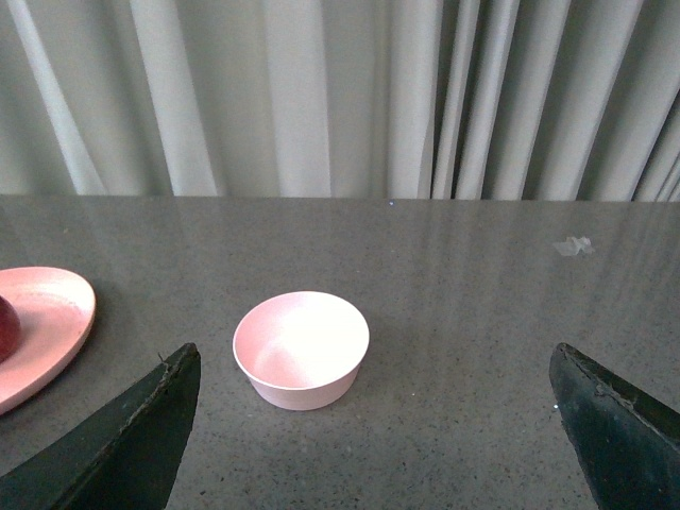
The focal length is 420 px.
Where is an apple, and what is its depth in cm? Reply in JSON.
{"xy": [11, 326], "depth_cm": 39.6}
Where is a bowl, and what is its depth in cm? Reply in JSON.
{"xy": [301, 344], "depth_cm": 42.3}
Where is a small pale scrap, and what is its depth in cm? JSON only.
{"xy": [567, 249], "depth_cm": 57.4}
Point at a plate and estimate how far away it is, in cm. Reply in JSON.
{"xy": [50, 298], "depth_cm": 47.0}
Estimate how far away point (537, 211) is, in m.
0.664
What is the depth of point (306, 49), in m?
0.567
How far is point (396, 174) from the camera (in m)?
0.691
